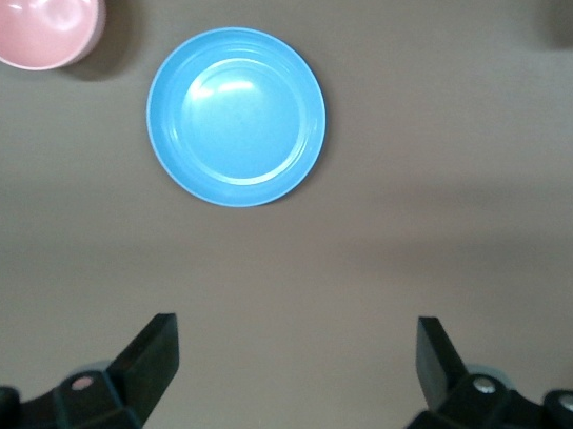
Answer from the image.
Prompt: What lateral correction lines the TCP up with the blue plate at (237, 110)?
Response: Best guess: 0.091 m to the left.

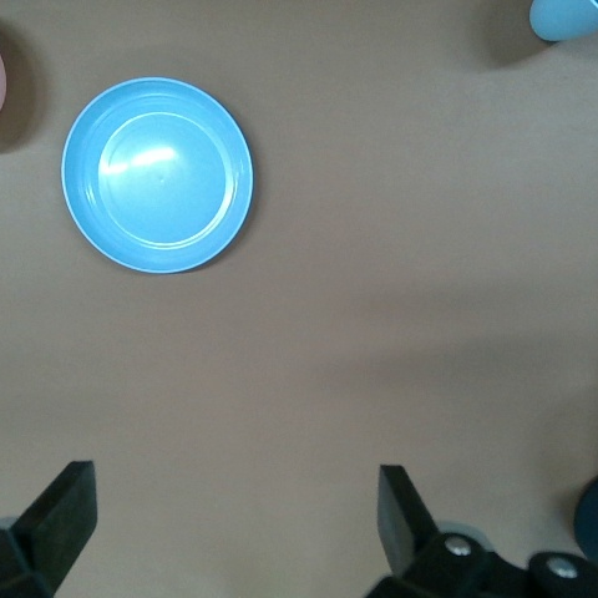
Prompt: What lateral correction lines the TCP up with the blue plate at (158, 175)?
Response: Best guess: 0.109 m to the left.

